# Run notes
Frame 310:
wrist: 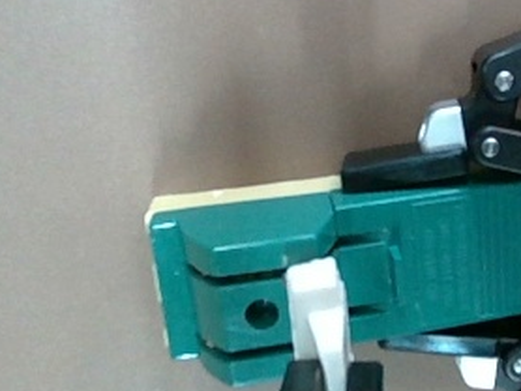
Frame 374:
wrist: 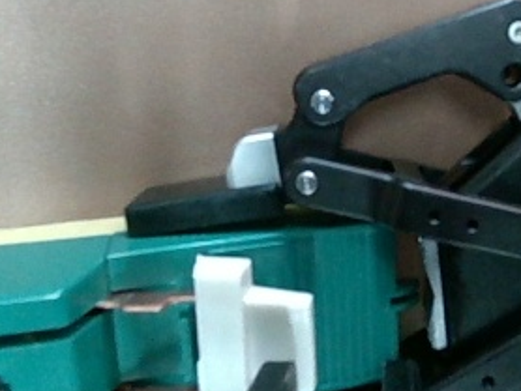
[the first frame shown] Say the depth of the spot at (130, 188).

0.229 metres

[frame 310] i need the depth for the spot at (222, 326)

0.193 metres

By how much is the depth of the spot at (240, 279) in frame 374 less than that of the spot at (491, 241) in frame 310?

0.041 metres

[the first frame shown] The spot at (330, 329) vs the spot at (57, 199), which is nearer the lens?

The spot at (330, 329)

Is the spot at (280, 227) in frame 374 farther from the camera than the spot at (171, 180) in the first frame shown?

No

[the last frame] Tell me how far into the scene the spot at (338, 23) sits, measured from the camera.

0.189 metres

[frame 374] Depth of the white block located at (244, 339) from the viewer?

0.168 metres

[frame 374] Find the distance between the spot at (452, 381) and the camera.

0.172 metres

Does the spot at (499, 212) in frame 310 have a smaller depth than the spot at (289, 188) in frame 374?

No

